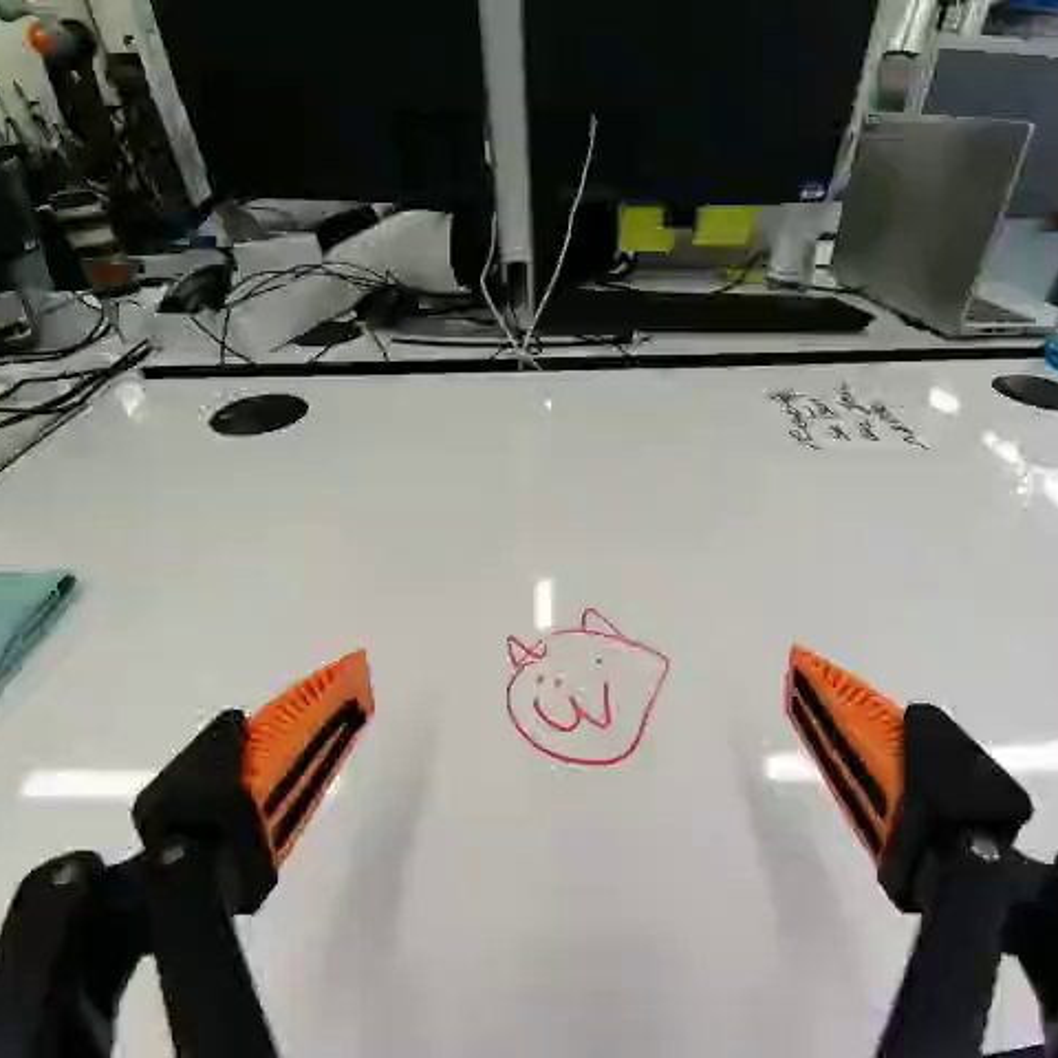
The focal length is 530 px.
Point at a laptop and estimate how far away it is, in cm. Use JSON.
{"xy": [935, 219], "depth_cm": 65.9}
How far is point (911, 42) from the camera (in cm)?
233.7
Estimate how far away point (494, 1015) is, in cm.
17.5
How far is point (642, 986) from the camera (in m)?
0.18
